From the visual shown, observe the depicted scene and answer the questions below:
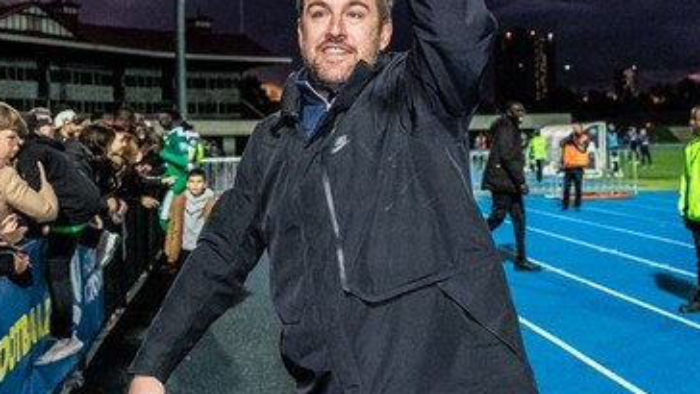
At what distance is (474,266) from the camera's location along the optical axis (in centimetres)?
201

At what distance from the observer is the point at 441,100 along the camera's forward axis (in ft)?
6.57

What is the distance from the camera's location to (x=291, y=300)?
2090 millimetres

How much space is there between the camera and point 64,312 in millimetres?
6566

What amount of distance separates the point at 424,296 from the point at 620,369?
576 cm

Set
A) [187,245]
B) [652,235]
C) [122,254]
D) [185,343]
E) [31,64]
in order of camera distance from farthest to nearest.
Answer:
[31,64], [652,235], [187,245], [122,254], [185,343]

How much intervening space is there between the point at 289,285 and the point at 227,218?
39 centimetres

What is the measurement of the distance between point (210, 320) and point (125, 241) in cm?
855

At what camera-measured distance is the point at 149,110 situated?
56.0 m

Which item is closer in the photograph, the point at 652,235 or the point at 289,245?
the point at 289,245

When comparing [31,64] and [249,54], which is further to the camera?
[249,54]

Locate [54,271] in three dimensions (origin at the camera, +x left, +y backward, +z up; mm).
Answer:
(2175, -6553, -551)

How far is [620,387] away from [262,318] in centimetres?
402

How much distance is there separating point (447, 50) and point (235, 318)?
25.9ft

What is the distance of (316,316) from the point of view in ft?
6.69

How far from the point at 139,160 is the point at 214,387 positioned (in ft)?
19.8

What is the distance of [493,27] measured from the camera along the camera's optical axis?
192 centimetres

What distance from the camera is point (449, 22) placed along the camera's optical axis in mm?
1860

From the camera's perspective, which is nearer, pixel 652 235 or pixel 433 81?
pixel 433 81

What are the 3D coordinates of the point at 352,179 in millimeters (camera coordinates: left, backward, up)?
(-6, -2054, 40)

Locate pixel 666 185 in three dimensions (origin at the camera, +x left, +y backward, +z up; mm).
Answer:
(-10361, -29583, 390)

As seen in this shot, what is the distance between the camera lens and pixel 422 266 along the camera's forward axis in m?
1.99

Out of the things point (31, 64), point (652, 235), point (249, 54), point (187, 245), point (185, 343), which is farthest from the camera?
point (249, 54)
